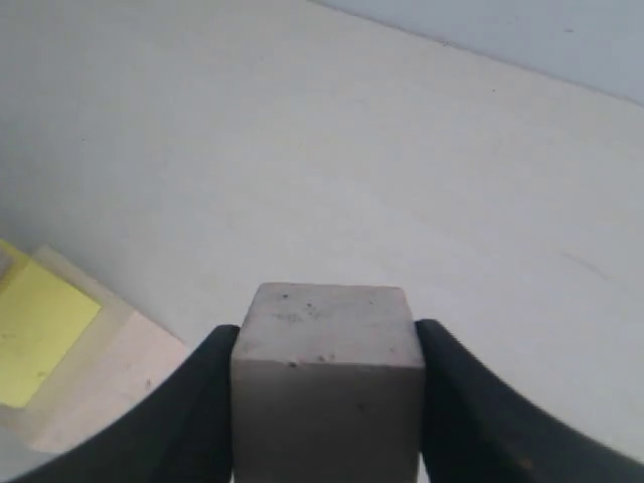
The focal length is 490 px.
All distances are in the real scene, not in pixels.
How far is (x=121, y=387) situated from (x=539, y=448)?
26.4 centimetres

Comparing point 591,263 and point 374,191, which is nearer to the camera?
point 591,263

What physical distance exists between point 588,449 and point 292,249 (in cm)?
29.8

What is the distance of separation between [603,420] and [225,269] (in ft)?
0.826

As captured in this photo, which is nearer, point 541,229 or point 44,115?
point 541,229

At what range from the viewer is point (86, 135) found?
44.7cm

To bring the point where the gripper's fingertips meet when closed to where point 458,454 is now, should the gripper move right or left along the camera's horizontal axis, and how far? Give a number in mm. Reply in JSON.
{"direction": "right", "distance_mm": 22}

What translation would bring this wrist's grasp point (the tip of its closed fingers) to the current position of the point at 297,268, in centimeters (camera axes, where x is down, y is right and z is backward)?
(-0.1, -1.8, -23.2)

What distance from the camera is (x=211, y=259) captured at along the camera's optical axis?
1.202 feet

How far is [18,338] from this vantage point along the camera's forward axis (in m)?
0.228

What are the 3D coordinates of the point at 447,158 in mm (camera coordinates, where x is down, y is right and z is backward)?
(-48, 96, -377)

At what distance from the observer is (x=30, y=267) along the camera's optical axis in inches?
8.60

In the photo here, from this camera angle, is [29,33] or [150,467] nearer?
[150,467]

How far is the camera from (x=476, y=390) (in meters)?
0.084

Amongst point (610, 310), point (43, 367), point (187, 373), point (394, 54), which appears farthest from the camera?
point (394, 54)

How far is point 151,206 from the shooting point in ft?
1.308

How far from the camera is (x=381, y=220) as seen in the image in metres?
0.359

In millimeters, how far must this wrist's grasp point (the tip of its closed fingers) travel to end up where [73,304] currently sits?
179

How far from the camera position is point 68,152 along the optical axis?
17.33 inches

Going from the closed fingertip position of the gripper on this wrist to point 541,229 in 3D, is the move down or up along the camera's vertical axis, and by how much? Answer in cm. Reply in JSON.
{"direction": "up", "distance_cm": 2.8}

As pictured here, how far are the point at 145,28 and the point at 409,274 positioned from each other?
372 millimetres

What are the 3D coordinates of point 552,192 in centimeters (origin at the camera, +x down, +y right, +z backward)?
(-2.0, 16.3, -34.9)

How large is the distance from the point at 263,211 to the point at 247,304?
74mm

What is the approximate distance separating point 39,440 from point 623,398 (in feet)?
1.012

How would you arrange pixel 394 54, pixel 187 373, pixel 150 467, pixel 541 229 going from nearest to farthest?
1. pixel 150 467
2. pixel 187 373
3. pixel 541 229
4. pixel 394 54

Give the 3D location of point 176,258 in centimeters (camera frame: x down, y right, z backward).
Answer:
(2.7, -10.7, -37.2)

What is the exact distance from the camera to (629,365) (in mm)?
289
